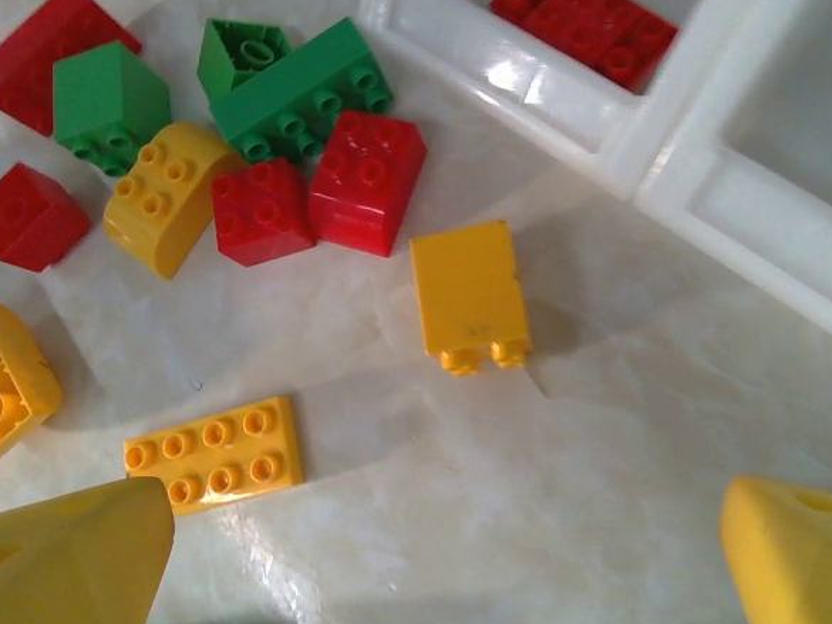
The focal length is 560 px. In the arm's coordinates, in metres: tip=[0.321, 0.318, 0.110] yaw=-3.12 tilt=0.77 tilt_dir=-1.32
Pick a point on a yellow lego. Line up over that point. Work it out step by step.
Yellow lego: at (470, 296)
Going straight down, the gripper lands at: (508, 484)
Gap right in the picture: about -0.006 m
Gap up in the picture: about 0.056 m
Picture right, in the arm's axes = (cos(yaw), sin(yaw)) = (cos(-3.12), sin(-3.12)) = (-1.000, -0.022)
Picture up, in the arm's axes = (-sin(yaw), cos(yaw)) = (0.022, -1.000)
Move = gap right * picture right + gap up * picture up = -0.006 * (-1.000, -0.022) + 0.056 * (0.022, -1.000) = (0.007, -0.056) m
New position = tip + move = (0.321, 0.318) + (0.007, -0.056) = (0.328, 0.262) m
Distance to move = sqrt(0.007^2 + (-0.056)^2) = 0.056 m
Lined up already (within 0.02 m)? 0.056 >= 0.02, so no
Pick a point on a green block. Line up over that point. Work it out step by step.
Green block: at (110, 97)
Going straight down, the gripper lands at: (508, 484)
Gap right in the picture: about -0.149 m
Gap up in the picture: about 0.146 m
Picture right, in the arm's axes = (cos(yaw), sin(yaw)) = (cos(-3.12), sin(-3.12)) = (-1.000, -0.022)
Picture up, in the arm's axes = (-sin(yaw), cos(yaw)) = (0.022, -1.000)
Move = gap right * picture right + gap up * picture up = -0.149 * (-1.000, -0.022) + 0.146 * (0.022, -1.000) = (0.152, -0.143) m
New position = tip + move = (0.321, 0.318) + (0.152, -0.143) = (0.473, 0.175) m
Distance to move = sqrt(0.152^2 + (-0.143)^2) = 0.209 m
Lined up already (within 0.02 m)? 0.209 >= 0.02, so no
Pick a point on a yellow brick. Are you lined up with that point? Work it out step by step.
Yellow brick: at (233, 455)
Going straight down, the gripper lands at: (508, 484)
Gap right in the picture: about -0.095 m
Gap up in the picture: about 0.010 m
Picture right, in the arm's axes = (cos(yaw), sin(yaw)) = (cos(-3.12), sin(-3.12)) = (-1.000, -0.022)
Picture up, in the arm's axes = (-sin(yaw), cos(yaw)) = (0.022, -1.000)
Move = gap right * picture right + gap up * picture up = -0.095 * (-1.000, -0.022) + 0.010 * (0.022, -1.000) = (0.095, -0.008) m
New position = tip + move = (0.321, 0.318) + (0.095, -0.008) = (0.416, 0.310) m
Distance to move = sqrt(0.095^2 + (-0.008)^2) = 0.095 m
Lined up (within 0.02 m)? 0.095 >= 0.02, so no
